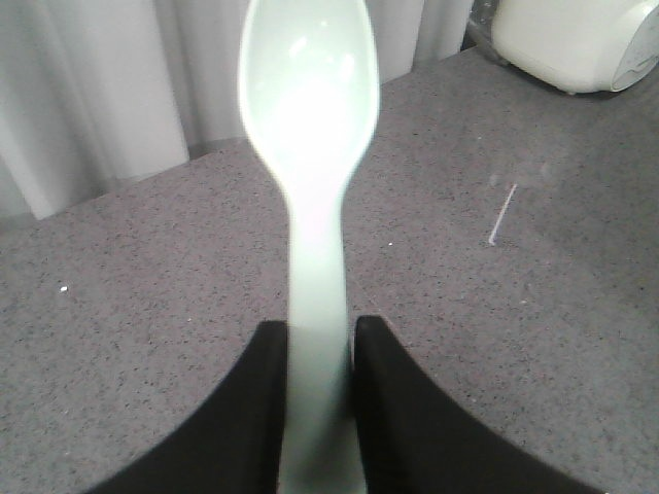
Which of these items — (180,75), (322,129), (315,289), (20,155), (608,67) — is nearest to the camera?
(315,289)

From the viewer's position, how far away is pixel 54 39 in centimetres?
49.9

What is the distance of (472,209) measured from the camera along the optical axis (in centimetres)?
58.5

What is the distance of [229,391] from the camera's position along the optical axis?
84mm

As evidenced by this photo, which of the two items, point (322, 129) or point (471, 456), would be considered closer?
point (471, 456)

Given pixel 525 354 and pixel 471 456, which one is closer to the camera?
pixel 471 456

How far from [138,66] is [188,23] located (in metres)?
0.077

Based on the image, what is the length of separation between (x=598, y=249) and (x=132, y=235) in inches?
19.76

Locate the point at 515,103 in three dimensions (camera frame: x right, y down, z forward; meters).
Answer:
(0.278, -0.172, 0.723)

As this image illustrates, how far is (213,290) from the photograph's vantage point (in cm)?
51.5

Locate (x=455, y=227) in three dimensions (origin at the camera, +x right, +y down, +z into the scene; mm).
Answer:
(153, 3, 566)

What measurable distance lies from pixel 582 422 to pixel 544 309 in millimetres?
108

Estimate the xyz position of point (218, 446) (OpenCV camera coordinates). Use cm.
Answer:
(-1.3, 3.0, 7.0)

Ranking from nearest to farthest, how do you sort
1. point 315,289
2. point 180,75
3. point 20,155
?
point 315,289 < point 20,155 < point 180,75

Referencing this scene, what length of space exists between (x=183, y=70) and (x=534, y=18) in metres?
0.460

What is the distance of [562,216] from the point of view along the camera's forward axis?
0.579m

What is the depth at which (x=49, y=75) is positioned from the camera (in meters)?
0.518

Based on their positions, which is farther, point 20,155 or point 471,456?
point 20,155

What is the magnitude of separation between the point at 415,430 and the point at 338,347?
3.6cm

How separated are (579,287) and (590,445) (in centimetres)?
15.6

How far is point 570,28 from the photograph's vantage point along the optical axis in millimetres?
654

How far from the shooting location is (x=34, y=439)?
1.373ft

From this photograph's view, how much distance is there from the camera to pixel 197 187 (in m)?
0.611
